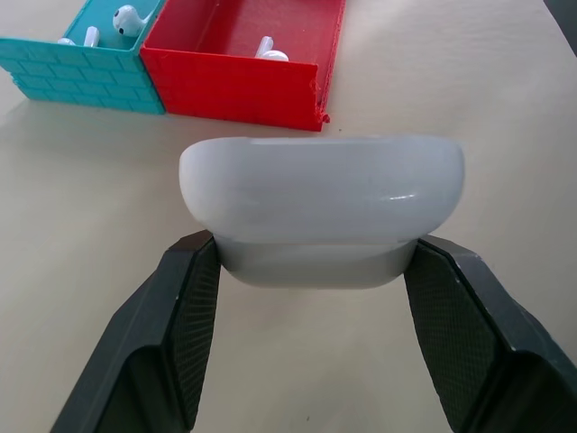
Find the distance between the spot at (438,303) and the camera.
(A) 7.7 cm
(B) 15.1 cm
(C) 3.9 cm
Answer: A
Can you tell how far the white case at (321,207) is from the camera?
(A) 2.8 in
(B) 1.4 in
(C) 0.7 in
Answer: A
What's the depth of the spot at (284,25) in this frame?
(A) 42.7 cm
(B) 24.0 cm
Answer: B
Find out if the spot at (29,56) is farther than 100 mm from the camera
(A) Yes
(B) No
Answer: A
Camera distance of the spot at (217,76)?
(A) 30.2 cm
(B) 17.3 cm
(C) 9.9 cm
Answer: B
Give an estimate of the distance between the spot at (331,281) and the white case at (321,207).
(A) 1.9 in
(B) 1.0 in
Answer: B
